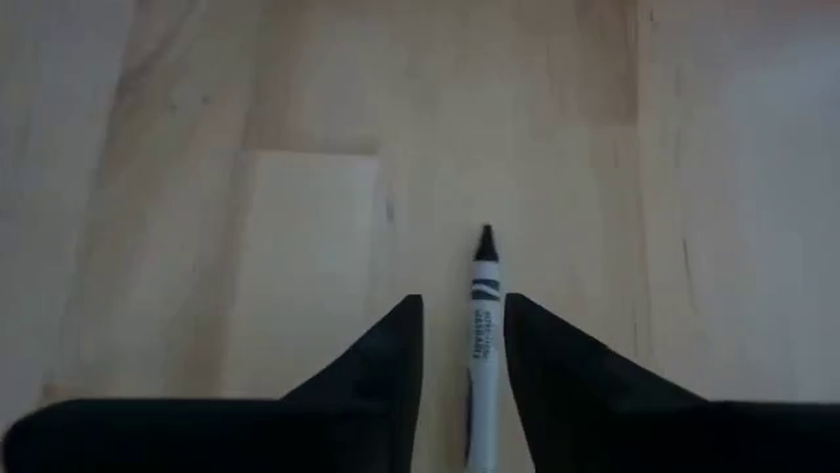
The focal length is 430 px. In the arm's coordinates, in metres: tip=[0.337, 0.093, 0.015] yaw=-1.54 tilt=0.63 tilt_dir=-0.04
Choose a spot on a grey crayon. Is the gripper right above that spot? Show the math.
Grey crayon: pixel (479, 355)
Where the gripper would land: (456, 319)
Error right in the image ≈ 0.005 m
Error up in the image ≈ -0.011 m
Image right, in the arm's axes = (cos(yaw), sin(yaw)) = (cos(-1.54), sin(-1.54)) = (0.031, -1.000)
Image up, in the arm's axes = (-sin(yaw), cos(yaw)) = (1.000, 0.031)
Move = error right * image right + error up * image up = 0.005 * (0.031, -1.000) + (-0.011) * (1.000, 0.031) = (-0.011, -0.005) m
Goal = tip + move = (0.337, 0.093) + (-0.011, -0.005) = (0.326, 0.088) m
Distance to move = sqrt((-0.011)^2 + (-0.005)^2) = 0.012 m
Lined up (within 0.02 m)? 0.012 < 0.02, so yes
